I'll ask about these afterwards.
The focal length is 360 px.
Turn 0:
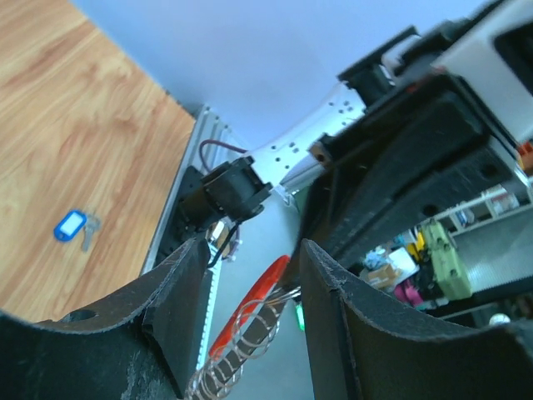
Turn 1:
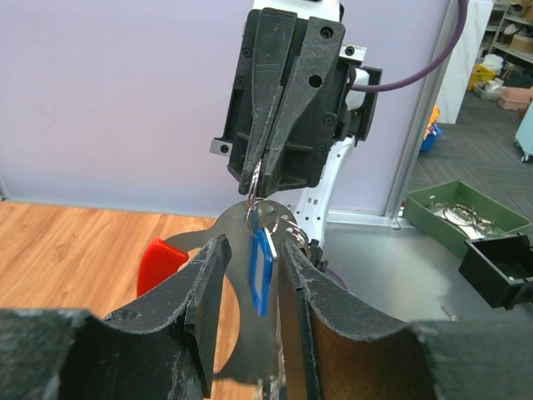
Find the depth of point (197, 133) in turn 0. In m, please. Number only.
0.729
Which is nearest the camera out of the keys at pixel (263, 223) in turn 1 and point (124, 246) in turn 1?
keys at pixel (263, 223) in turn 1
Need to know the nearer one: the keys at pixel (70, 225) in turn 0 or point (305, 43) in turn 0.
keys at pixel (70, 225) in turn 0
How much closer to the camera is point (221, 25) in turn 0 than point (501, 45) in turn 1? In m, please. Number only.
4.120
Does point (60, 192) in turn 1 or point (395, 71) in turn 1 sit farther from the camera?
point (60, 192) in turn 1
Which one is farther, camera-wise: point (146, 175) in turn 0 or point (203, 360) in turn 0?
point (146, 175) in turn 0
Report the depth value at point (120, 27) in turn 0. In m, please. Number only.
0.692
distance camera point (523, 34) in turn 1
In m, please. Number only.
4.516
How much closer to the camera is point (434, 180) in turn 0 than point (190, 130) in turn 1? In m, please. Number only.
0.642
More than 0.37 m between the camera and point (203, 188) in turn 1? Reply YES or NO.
YES
